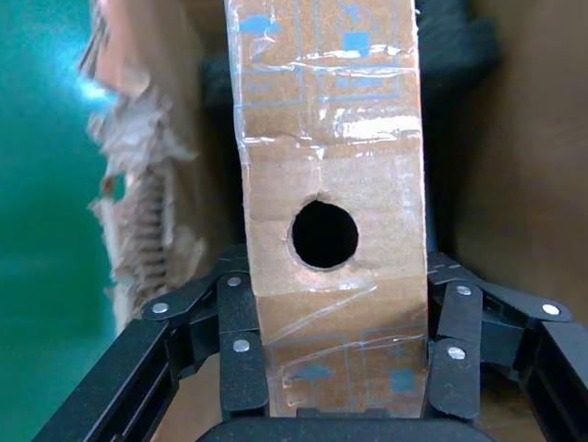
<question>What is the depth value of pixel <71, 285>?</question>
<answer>42.0 centimetres</answer>
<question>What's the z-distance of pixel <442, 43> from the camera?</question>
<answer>33.1 centimetres</answer>
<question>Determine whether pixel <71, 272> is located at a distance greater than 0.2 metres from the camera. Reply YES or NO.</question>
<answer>YES</answer>
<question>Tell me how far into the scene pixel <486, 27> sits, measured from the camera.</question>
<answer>33.3 centimetres</answer>
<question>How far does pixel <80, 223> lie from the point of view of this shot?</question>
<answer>41.6 centimetres</answer>
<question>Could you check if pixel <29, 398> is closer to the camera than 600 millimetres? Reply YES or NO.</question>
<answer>YES</answer>
